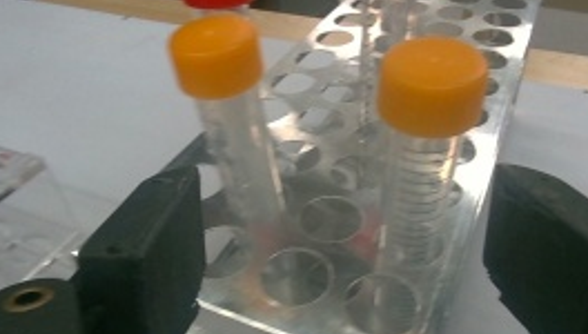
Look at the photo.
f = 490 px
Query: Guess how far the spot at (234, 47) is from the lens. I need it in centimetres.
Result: It's about 10.9 cm away.
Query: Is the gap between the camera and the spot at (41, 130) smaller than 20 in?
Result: Yes.
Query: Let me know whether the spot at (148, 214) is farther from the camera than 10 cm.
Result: No.
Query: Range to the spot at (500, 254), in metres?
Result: 0.095 m, roughly.
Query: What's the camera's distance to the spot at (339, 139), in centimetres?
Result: I'd say 17.4 cm.
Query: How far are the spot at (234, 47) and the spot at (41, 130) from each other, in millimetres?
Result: 268 mm
